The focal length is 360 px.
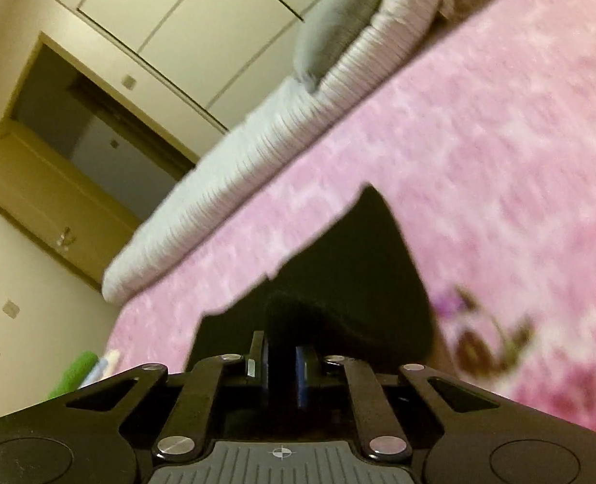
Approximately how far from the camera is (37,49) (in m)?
1.733

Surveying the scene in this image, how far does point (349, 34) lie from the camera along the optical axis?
761 millimetres

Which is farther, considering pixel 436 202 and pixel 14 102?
pixel 14 102

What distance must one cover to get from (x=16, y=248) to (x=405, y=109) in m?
2.267

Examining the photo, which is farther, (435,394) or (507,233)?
(507,233)

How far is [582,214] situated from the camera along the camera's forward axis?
0.223 meters

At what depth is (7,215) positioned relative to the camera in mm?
1768

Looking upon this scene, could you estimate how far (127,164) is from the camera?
333.4 cm

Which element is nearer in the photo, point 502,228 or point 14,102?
point 502,228

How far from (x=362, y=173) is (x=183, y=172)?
123.68 inches

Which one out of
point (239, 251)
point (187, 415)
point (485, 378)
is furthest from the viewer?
point (239, 251)

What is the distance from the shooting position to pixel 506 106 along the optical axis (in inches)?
15.38

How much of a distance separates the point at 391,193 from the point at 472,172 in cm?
13.3

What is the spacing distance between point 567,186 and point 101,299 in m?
2.427

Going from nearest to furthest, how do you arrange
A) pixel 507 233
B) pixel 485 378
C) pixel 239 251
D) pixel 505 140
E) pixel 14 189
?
pixel 485 378 < pixel 507 233 < pixel 505 140 < pixel 239 251 < pixel 14 189

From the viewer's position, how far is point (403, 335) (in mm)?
301

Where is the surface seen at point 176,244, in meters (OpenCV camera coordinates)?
(-0.373, 0.007, 1.055)

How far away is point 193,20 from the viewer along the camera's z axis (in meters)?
1.785

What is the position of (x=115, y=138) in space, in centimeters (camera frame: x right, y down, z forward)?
(-184.2, -106.8, 319.3)

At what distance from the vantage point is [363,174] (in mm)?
587

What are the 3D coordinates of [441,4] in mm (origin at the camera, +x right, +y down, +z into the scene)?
(340, -558, 654)

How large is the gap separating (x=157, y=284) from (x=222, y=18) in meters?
1.614

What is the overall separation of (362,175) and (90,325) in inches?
79.75
